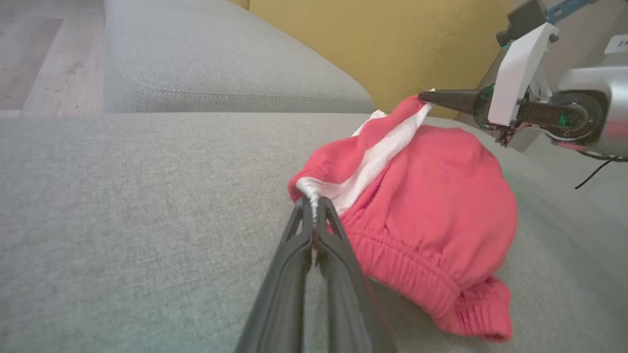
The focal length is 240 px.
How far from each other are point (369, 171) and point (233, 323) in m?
0.11

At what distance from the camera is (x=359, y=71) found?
0.70 meters

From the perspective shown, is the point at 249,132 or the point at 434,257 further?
the point at 249,132

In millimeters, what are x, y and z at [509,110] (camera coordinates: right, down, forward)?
(173, -69, 208)

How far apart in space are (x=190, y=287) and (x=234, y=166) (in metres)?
0.09

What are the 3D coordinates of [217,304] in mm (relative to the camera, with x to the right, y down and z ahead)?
(-42, 51, 103)

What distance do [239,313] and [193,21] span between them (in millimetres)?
675

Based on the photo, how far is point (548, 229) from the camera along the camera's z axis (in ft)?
0.79

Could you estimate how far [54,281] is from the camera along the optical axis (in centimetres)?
9.1

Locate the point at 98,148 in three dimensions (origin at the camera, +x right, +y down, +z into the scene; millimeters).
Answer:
(-149, -27, 159)

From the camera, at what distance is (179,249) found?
11.7 cm

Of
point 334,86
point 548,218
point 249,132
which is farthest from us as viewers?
point 334,86

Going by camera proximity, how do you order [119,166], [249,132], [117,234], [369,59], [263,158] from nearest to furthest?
[117,234] < [119,166] < [263,158] < [249,132] < [369,59]

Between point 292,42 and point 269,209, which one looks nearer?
point 269,209

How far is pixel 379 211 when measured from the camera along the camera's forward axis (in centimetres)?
12.7

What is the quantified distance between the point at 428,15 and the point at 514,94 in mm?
463

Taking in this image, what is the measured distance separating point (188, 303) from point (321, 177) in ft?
0.27

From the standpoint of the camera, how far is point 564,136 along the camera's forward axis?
20.3 centimetres

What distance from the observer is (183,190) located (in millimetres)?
146

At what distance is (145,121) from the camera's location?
203mm

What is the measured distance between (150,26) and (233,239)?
22.75 inches

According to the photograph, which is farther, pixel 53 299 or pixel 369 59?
pixel 369 59

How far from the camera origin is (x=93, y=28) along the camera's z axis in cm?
133.7
